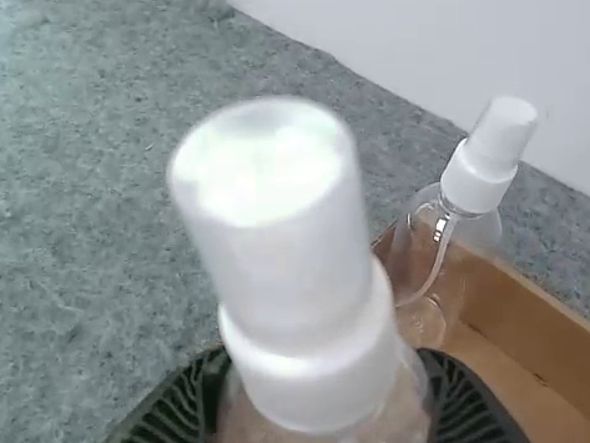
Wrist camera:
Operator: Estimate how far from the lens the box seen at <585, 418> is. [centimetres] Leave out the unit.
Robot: 26.4
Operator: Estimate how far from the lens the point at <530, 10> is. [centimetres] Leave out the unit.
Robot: 32.5
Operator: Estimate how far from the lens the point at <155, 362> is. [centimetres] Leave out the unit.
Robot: 27.5
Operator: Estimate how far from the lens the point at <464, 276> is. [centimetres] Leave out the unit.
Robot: 24.2
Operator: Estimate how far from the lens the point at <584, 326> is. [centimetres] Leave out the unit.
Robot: 23.7
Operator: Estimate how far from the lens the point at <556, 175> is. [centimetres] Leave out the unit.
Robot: 37.7
